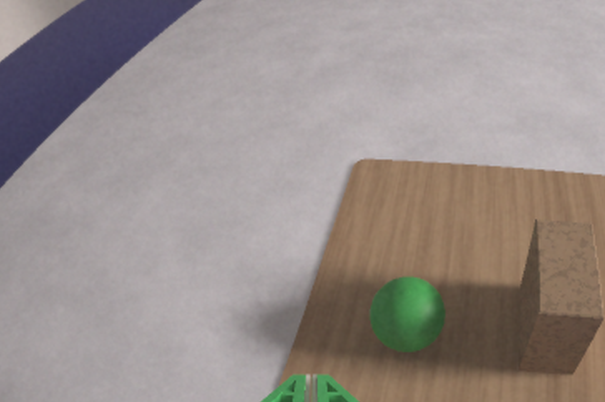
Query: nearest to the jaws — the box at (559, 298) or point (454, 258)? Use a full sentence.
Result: Checking the box against point (454, 258), the one nearer my gripper is the box.
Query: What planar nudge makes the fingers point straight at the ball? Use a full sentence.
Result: Along its own axes, the gripper should go toward the ball by 5.0 centimetres to the right and 0.6 centimetres up.
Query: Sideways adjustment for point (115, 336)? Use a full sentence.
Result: Seen from the wrist camera, point (115, 336) is offset from the fingertips by 14.0 centimetres to the left.
